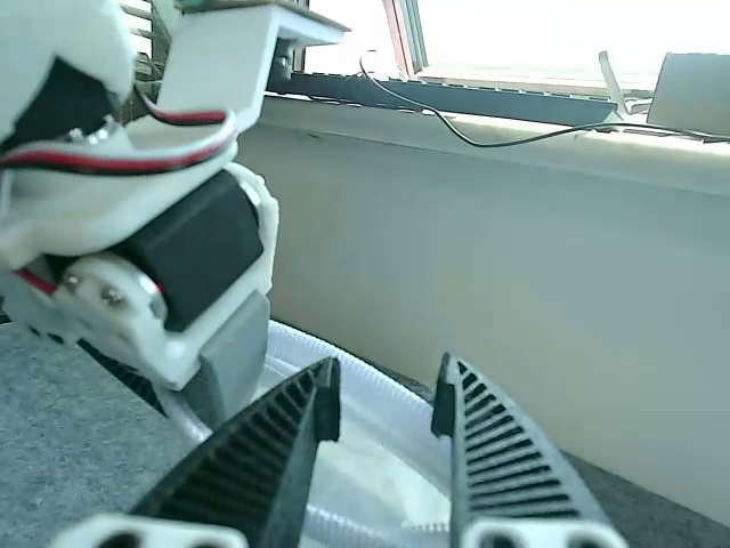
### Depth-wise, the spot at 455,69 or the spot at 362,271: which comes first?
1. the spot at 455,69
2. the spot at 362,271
2.

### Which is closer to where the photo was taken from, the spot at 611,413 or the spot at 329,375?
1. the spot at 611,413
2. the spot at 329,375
2.

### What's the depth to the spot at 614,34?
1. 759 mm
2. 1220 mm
1.

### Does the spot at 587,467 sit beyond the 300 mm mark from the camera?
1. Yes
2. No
1.

